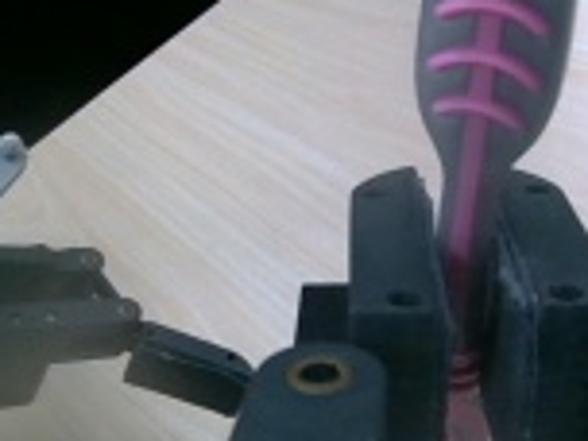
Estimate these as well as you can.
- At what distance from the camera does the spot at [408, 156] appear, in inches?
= 17.2
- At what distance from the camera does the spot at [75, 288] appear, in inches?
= 10.6
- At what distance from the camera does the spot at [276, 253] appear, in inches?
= 16.7
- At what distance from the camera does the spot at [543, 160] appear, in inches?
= 15.7
